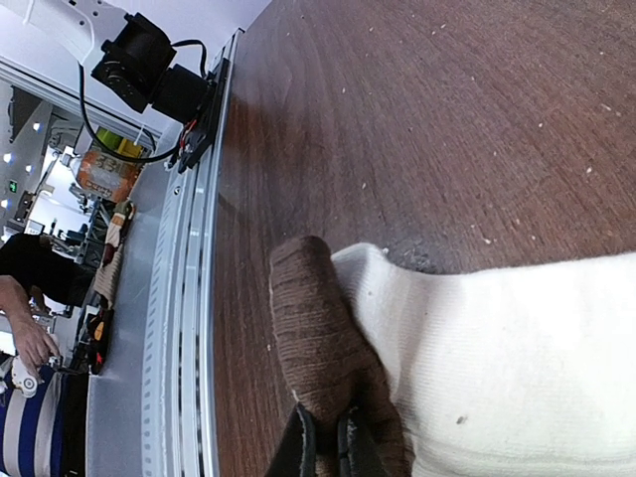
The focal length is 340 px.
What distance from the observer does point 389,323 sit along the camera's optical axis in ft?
0.32

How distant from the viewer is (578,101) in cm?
7.6

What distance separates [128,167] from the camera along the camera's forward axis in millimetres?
681

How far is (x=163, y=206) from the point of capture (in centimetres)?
37.1

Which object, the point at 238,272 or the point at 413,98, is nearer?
the point at 413,98

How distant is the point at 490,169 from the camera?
0.309 feet

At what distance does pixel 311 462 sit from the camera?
6.3cm

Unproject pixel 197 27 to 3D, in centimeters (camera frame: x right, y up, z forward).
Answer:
(-22.0, 36.6, 48.4)

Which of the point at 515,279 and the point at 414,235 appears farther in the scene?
the point at 414,235

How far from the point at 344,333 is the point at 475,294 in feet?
0.12

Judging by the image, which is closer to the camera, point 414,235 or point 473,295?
point 473,295

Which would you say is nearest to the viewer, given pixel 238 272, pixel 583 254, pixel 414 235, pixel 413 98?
pixel 583 254

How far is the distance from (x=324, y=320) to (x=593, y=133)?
0.10m

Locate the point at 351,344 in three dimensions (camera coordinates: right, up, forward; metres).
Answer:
(0.008, -0.030, 0.091)

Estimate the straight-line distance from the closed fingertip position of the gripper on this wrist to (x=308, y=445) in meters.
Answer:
0.03

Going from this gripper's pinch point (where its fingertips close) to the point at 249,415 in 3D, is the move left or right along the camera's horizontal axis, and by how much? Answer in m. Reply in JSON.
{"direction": "left", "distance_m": 0.036}

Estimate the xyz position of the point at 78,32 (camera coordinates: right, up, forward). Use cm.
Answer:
(-24.6, 20.4, 23.2)

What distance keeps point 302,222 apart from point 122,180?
0.70m

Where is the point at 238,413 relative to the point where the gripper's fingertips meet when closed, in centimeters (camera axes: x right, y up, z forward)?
(-4.3, -3.2, 5.3)

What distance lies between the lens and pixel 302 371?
87 mm

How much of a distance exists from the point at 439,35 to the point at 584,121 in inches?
3.31

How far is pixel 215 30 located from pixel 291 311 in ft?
1.92

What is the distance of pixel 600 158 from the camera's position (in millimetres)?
68

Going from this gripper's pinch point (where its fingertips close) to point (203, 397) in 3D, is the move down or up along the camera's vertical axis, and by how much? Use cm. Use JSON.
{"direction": "down", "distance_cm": 4.0}

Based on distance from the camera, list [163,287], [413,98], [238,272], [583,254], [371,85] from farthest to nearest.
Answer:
[163,287]
[238,272]
[371,85]
[413,98]
[583,254]

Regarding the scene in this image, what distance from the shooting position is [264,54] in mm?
307

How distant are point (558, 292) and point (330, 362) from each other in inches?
2.46
